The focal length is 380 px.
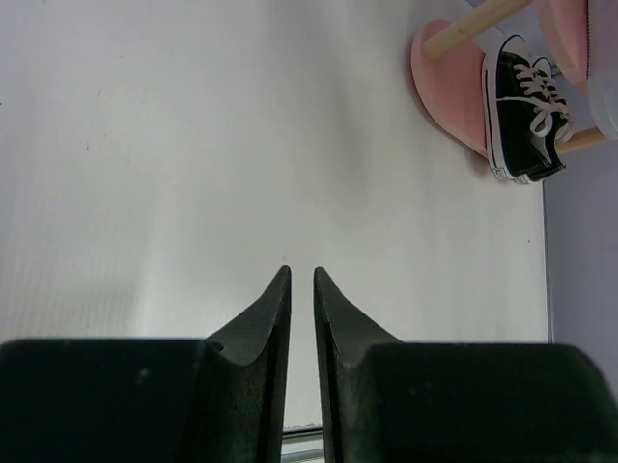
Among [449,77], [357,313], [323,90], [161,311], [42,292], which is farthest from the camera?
[449,77]

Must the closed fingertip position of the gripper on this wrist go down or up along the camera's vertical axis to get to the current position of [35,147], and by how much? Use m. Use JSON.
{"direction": "up", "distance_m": 0.083}

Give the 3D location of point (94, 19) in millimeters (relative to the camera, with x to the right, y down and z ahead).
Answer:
(-183, -181, 317)

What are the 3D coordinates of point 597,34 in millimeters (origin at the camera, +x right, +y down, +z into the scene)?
(334, -232, 437)

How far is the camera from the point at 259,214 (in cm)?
38.2

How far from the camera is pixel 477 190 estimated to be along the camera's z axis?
0.618 meters

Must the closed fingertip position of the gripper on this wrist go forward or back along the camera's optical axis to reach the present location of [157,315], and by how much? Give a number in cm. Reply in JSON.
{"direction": "forward", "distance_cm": 16.6}

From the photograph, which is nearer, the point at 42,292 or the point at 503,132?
the point at 42,292

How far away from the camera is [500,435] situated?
0.030 metres

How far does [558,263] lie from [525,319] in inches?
7.62

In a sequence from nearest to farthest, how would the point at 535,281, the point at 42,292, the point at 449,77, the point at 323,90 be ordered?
the point at 42,292 < the point at 323,90 < the point at 449,77 < the point at 535,281

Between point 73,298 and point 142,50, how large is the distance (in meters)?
0.222

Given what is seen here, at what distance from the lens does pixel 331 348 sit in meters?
0.075

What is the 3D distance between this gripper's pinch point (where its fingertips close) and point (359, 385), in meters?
0.103

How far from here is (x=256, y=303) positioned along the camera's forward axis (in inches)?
4.27

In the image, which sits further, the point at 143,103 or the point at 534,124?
the point at 534,124

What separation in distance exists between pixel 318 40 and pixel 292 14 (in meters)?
0.041

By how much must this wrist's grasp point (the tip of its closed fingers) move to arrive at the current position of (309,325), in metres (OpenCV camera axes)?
(0.003, 0.079, 0.251)

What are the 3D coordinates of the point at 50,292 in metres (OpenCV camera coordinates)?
(-0.190, 0.043, 0.275)

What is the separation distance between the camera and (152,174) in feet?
1.074

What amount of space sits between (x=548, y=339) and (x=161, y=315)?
71.1cm

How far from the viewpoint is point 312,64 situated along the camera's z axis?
1.475 ft

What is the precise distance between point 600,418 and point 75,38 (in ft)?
1.285

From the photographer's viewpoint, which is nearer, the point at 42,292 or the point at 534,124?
the point at 42,292

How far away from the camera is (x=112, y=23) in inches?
12.80

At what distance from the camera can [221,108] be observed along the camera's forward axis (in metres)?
0.374

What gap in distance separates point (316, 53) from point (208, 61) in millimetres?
144
